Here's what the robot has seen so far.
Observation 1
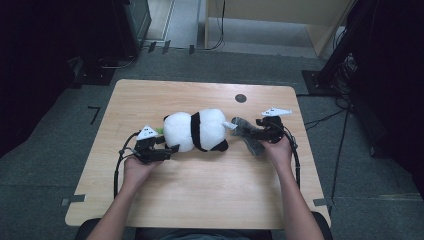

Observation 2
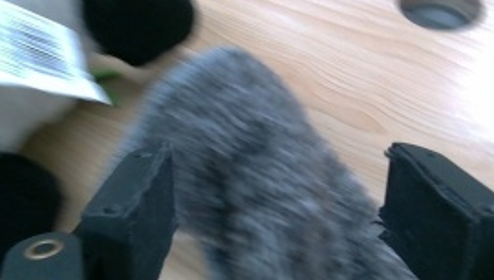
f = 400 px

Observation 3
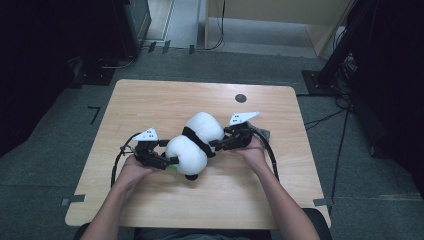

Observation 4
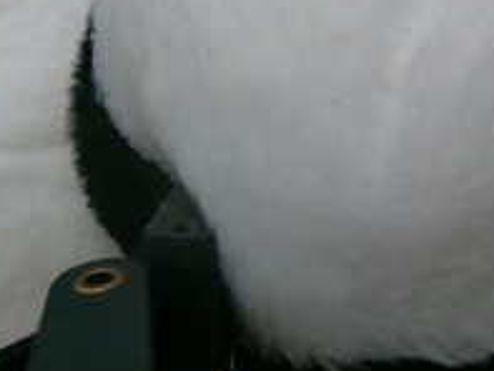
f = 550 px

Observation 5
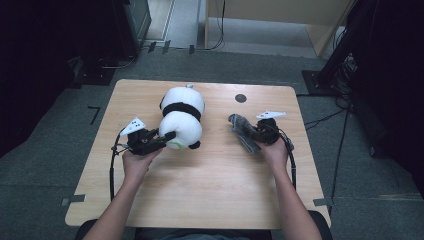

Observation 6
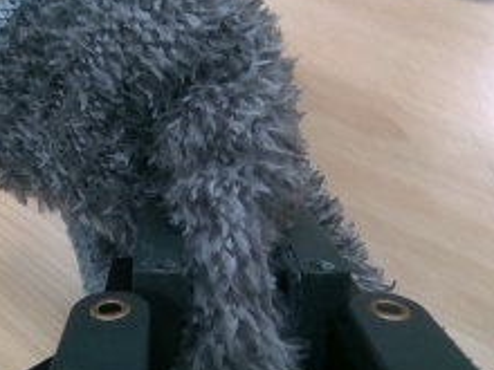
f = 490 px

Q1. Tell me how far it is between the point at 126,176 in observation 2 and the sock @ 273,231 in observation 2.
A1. 66 millimetres

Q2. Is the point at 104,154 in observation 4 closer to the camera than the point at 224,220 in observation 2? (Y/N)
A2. Y

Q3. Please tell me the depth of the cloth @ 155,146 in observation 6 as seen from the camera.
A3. 86 millimetres

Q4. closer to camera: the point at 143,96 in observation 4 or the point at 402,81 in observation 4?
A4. the point at 402,81 in observation 4

